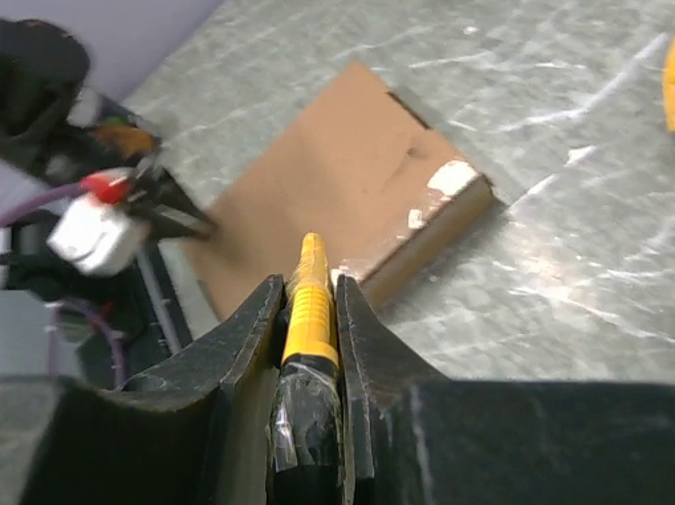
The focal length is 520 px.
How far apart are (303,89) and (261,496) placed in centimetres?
56.5

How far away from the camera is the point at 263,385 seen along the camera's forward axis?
91mm

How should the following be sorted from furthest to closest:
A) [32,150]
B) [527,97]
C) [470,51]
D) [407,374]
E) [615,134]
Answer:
[470,51]
[527,97]
[615,134]
[32,150]
[407,374]

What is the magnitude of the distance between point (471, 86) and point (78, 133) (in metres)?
0.356

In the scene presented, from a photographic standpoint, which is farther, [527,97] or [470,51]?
[470,51]

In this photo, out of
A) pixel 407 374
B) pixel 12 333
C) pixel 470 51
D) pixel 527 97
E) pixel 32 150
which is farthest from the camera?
pixel 12 333

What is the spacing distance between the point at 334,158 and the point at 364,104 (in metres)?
0.058

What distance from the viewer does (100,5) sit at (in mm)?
674

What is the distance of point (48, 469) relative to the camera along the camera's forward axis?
1.23 inches

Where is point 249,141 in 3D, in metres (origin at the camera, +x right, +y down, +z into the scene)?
(-0.105, -0.134, 0.620)

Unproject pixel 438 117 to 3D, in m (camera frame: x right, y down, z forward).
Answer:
(0.099, -0.134, 0.510)

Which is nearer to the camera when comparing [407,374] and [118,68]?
[407,374]

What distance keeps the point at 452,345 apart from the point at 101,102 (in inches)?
19.29

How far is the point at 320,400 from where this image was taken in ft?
0.288

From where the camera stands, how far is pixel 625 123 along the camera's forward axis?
42.8 centimetres

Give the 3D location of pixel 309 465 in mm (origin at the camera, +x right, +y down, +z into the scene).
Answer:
(-4, 32, 81)

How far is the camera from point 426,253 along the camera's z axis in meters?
0.454

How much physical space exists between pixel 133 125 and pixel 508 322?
0.506 m

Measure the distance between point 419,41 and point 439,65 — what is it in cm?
4.2

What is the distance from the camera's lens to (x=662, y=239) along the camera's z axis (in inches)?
15.55

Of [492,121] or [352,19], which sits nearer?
[492,121]

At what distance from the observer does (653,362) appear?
37.8 centimetres

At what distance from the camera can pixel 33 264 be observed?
0.532 m
